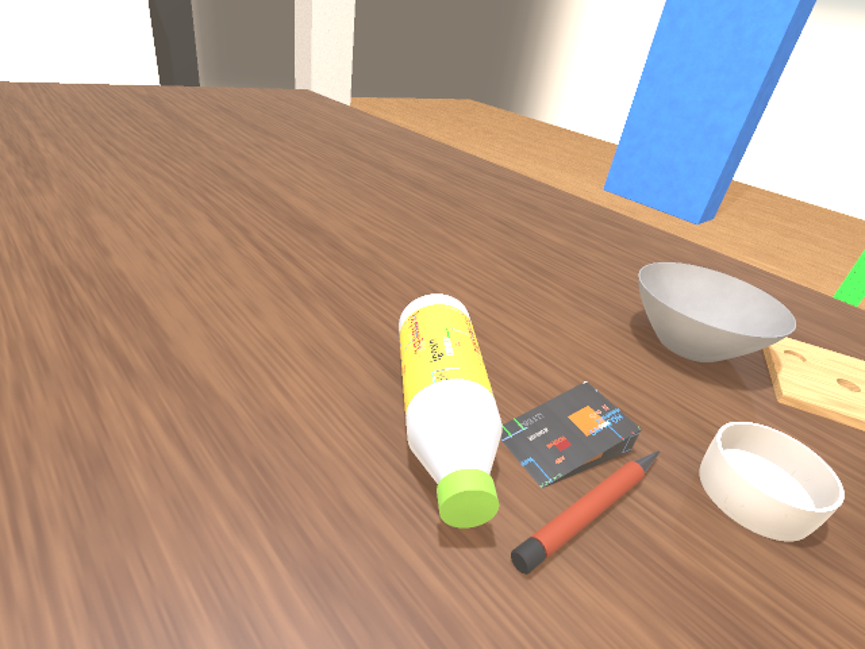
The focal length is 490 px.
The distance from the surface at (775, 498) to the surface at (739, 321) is 24.2 centimeters.
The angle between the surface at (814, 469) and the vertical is 1°.
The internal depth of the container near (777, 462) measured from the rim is 2.3 centimeters.
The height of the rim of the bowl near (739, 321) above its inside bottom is 5.2 centimeters.
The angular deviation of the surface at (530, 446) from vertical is 75°.
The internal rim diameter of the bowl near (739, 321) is 13.0 centimeters.
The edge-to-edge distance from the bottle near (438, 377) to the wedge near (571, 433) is 1.7 centimeters.
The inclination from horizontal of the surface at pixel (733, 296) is 60°.
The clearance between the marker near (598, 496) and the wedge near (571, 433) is 1.0 centimeters.
